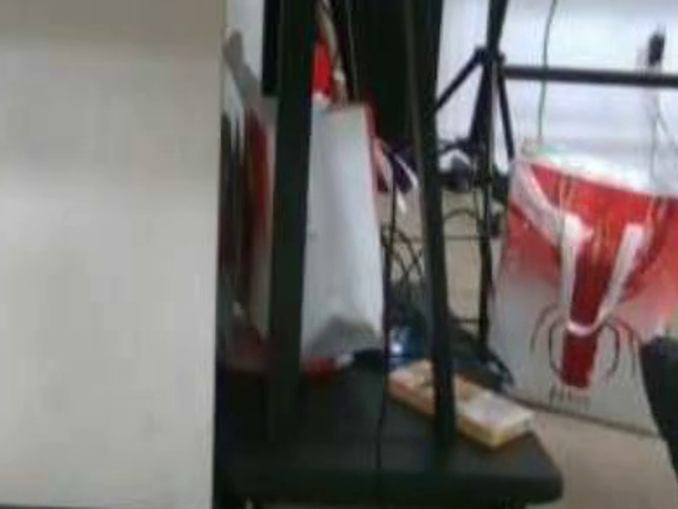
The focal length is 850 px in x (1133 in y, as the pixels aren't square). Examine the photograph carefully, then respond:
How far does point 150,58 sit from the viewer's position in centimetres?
82.0

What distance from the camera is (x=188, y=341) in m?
0.878

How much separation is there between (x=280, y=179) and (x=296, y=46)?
0.114 meters

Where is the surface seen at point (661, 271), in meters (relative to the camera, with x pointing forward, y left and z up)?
(1.322, -0.467, -0.024)

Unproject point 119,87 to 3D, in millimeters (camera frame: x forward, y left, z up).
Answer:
(821, 217, 122)

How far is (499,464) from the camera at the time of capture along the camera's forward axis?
1.043m

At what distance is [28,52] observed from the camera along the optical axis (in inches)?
31.58

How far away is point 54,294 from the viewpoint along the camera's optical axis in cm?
84.9

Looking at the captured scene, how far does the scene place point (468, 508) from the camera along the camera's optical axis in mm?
1025

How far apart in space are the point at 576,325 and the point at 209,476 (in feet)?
2.222

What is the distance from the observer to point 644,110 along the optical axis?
3.055 metres

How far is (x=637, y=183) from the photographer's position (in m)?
1.361

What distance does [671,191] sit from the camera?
1342 millimetres

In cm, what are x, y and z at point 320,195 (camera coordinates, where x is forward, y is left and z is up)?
(109.1, 2.6, 5.4)
